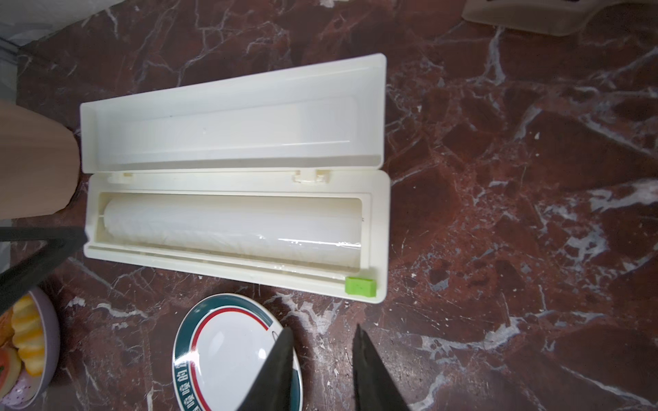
Please report the left/right offset of the green slider from the gripper. Answer in mm. Reply in plain English. Measured sideways from the fingers, the position of the green slider is 25 mm to the right.
Check whether the plastic wrap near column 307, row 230 sits less than 230 mm away from the jaw tips. Reply YES or NO. YES
Give me the side offset to the plate near column 229, row 331, measured from the fingertips. Answer in mm. Reply in plain English. Centering the tool tip on the plate near column 229, row 331 calls for a sideways translation of 117 mm to the left.
Robot self-check: advance 300 mm in gripper direction; still short of the plate near column 229, row 331? Reply YES or NO. NO
What's the approach-axis offset to the green slider from the fingertips in mm? Reply in plain English. Projected onto the approach axis, the distance from the fingertips to the green slider comes to 62 mm.
